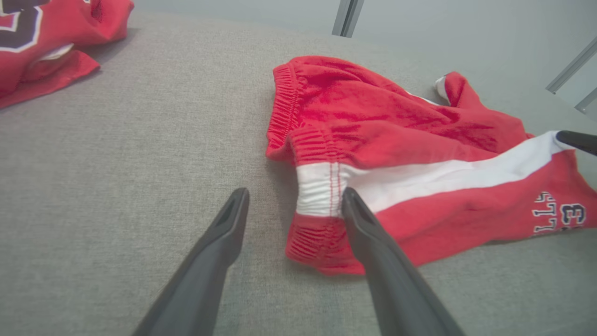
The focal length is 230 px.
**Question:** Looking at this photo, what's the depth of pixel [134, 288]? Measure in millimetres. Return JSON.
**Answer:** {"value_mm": 114}

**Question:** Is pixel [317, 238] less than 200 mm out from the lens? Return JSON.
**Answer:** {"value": true}

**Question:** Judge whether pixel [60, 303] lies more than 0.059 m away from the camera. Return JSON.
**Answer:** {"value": true}

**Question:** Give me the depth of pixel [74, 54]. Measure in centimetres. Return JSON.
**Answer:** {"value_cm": 18.4}

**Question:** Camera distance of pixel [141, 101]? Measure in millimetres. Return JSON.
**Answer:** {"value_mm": 184}

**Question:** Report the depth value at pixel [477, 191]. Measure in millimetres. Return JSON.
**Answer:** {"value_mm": 142}

